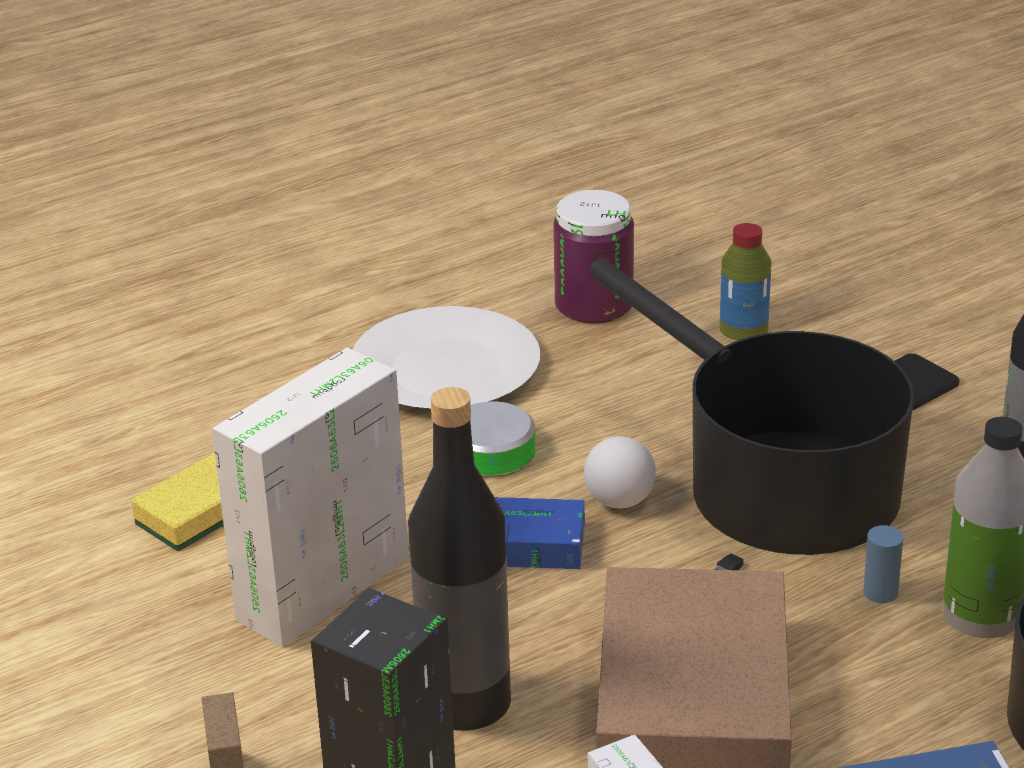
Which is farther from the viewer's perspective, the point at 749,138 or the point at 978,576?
the point at 749,138

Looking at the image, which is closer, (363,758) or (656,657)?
(363,758)

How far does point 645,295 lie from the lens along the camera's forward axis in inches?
81.32

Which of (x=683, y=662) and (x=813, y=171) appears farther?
(x=813, y=171)

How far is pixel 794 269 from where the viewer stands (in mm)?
2361

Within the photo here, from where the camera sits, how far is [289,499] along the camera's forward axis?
178.4 centimetres

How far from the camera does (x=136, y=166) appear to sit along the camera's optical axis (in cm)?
260.8

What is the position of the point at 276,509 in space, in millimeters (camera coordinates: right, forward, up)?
(-194, 1775, -104)

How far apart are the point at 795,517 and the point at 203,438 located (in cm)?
59.5

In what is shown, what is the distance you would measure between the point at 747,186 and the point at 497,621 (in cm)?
96.1

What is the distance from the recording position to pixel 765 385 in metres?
2.06

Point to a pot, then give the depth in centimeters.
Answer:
(789, 412), 208.2 centimeters

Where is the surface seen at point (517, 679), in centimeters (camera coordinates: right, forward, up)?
(0.5, 180.6, -24.8)

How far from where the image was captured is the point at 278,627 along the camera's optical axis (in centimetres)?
183.7

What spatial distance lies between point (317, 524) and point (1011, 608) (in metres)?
0.59

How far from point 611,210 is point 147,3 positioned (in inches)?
41.87

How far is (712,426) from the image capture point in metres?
1.92

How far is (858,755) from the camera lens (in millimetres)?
1718

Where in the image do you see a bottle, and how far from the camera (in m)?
(745, 284), 2.204 m
